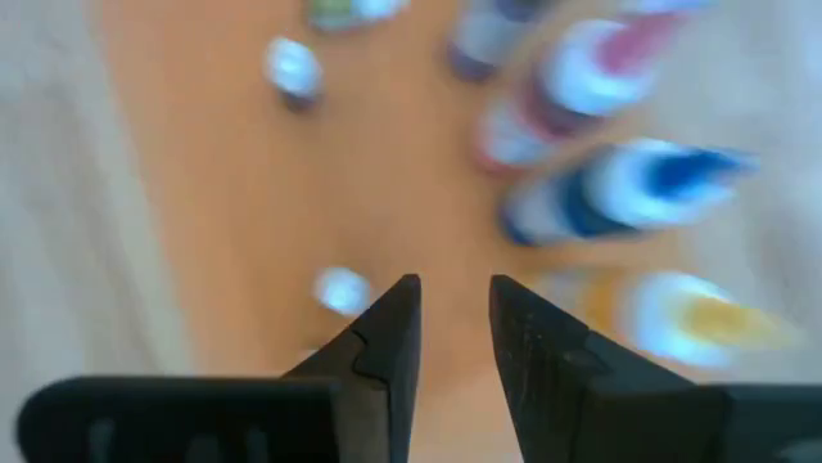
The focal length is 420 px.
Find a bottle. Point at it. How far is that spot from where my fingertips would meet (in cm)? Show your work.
Where the fingertips would meet: pixel (452, 302), depth ≈ 10.9 cm
Bottle: pixel (649, 184), depth ≈ 13.1 cm
Ahead = object depth - fingertip depth = 13.1 - 10.9 = 2.2 cm
Right of the fingertips ≈ 6.4 cm
Down from the fingertips ≈ -3.3 cm
Distance = √(ahead² + right² + down²) = √(2.2² + 6.4² + (-3.3)²) = 7.5 cm
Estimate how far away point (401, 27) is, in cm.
22.6
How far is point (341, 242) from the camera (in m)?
0.208
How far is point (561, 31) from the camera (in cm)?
24.5
